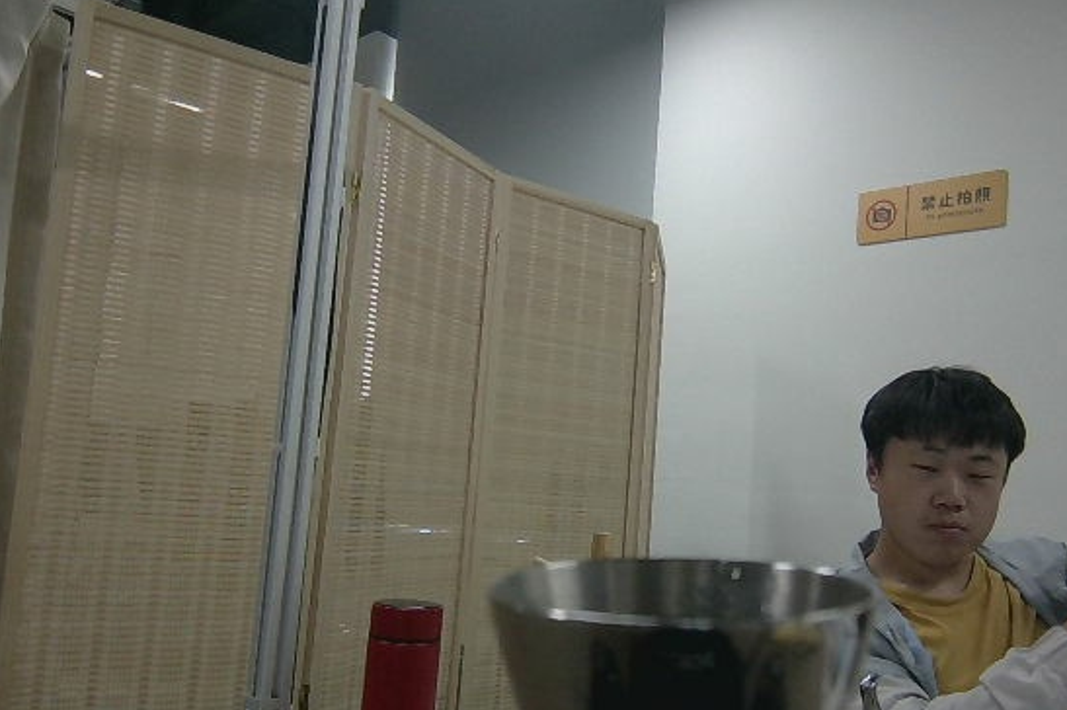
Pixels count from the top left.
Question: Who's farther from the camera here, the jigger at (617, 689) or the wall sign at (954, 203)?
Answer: The wall sign.

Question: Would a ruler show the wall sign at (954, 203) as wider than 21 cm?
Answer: Nope.

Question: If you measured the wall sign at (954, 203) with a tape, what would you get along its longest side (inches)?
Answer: 15.2 in.

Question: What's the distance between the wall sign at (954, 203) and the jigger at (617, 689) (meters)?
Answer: 2.432 m.

